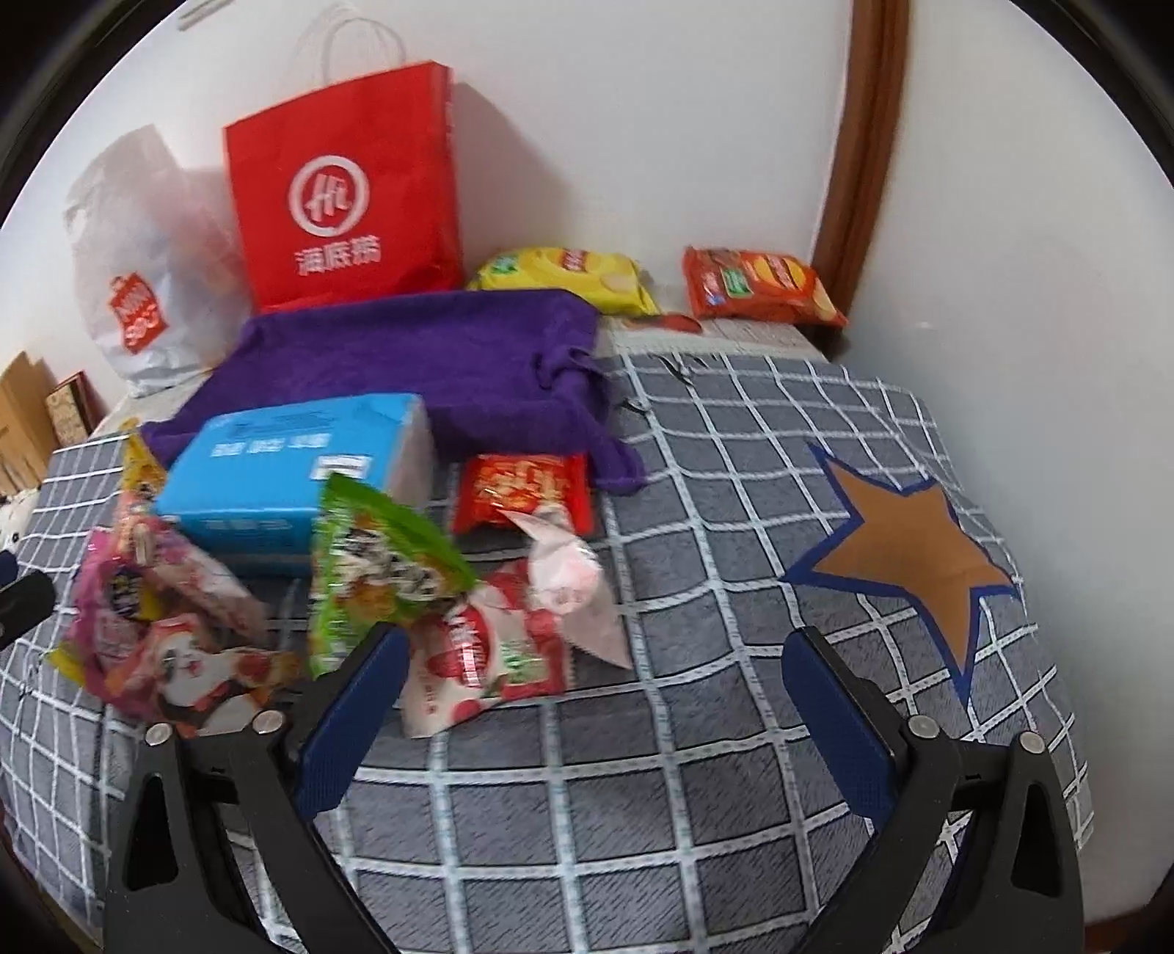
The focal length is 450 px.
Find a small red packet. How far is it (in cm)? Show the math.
Pixel: (499, 481)
Endpoints: (459, 492), (589, 495)
Span in pixels = √((589 − 459)² + (495 − 492)²) = 130 px
Real span ≈ 7.0 cm
Distance = focal length × real span / span in pixels = 450 × 7.0 / 130 = 24.2 cm
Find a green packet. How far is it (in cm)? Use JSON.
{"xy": [385, 561], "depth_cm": 14.6}
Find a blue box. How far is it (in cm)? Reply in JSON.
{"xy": [242, 492], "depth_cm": 16.4}
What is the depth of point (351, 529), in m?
0.144
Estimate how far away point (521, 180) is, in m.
0.410
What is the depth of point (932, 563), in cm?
21.7
